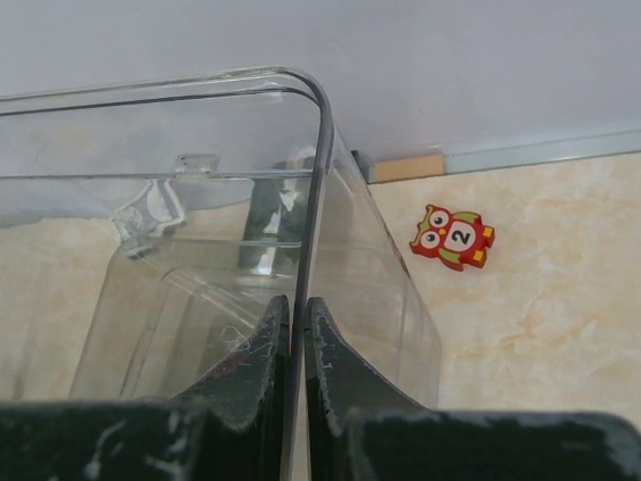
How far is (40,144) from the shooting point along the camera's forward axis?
23.8cm

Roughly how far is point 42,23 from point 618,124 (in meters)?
0.540

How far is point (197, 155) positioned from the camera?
21.7 centimetres

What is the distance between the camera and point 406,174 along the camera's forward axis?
535 mm

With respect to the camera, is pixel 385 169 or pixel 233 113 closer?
pixel 233 113

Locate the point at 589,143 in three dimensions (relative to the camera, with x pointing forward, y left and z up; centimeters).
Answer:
(48.2, -26.3, 9.5)

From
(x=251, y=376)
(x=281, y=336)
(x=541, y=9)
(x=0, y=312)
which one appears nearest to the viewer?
(x=251, y=376)

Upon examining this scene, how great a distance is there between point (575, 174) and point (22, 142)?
45.5 centimetres

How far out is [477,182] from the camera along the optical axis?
500 millimetres

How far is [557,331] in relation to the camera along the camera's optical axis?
419mm

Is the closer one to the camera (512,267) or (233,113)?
(233,113)

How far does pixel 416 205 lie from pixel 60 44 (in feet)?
1.217

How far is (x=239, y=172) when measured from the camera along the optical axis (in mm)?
216

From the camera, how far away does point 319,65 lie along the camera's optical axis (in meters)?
0.441

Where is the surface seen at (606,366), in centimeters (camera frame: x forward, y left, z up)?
(39.6, -23.0, -10.1)

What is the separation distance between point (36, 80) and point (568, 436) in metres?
0.564

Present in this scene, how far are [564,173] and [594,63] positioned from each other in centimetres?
10.4

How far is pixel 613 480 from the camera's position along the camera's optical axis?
3.1 cm

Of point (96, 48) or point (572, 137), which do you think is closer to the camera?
point (96, 48)

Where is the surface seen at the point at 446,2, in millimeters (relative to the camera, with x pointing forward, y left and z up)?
(376, -96, 182)

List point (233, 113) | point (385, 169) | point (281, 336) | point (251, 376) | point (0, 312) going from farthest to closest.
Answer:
1. point (385, 169)
2. point (0, 312)
3. point (233, 113)
4. point (281, 336)
5. point (251, 376)

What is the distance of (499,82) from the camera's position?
44.4 centimetres

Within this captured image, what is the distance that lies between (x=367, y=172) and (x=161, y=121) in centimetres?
35.9
